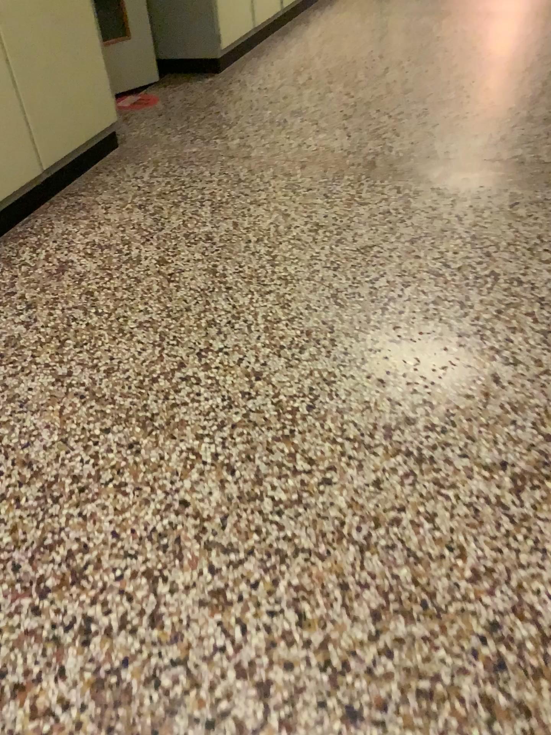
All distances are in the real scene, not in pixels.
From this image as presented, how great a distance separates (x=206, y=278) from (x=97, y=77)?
1382mm

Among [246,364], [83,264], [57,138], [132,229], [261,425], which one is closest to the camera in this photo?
[261,425]

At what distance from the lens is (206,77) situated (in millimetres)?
4137

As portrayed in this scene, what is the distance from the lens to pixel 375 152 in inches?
117

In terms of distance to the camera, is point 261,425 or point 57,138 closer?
point 261,425

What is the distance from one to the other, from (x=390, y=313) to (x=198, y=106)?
94.1 inches

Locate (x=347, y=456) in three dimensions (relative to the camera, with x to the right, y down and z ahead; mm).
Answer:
(180, 239, 1502)

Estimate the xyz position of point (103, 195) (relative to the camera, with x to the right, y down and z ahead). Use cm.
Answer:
(-78, -75, 277)

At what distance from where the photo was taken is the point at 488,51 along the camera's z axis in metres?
4.23

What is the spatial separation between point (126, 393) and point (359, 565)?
32.5 inches

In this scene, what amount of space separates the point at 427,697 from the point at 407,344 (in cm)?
99

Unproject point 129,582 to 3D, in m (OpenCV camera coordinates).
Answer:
(-0.30, 0.47, 1.28)

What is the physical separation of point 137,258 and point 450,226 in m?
1.21

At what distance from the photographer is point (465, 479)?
1.42 m

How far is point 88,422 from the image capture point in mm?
1653

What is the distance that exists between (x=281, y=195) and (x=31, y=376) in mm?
1367

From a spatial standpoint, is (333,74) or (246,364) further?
(333,74)

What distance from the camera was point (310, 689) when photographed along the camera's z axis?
1.09 meters

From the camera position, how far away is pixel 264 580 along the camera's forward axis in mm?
1264

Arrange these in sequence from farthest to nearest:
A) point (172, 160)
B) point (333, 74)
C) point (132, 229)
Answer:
point (333, 74) → point (172, 160) → point (132, 229)

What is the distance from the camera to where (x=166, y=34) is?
4035 mm

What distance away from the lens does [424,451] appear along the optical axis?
149 cm

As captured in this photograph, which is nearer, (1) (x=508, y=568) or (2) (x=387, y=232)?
(1) (x=508, y=568)
